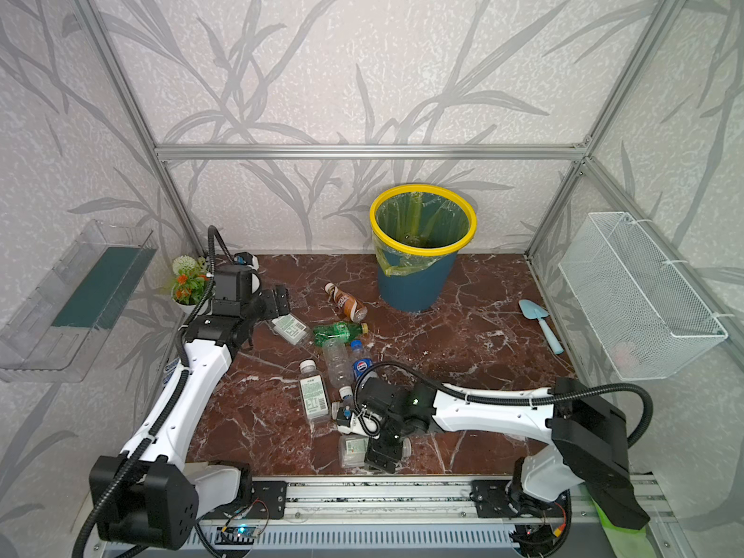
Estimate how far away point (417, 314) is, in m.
1.076
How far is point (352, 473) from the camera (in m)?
0.791
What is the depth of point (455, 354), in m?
0.990
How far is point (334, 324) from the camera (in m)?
1.019
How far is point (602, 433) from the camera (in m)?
0.456
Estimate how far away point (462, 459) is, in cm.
80.9
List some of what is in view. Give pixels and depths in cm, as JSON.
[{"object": "brown Nescafe coffee bottle", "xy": [347, 307], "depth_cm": 102.8}, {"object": "crushed green plastic bottle", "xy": [337, 329], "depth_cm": 99.6}, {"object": "black green work glove", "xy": [612, 493], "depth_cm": 75.2}, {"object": "clear unlabelled plastic bottle", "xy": [337, 352], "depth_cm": 92.8}]
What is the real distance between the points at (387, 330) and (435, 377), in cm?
19.4
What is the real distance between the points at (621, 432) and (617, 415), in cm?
2.1
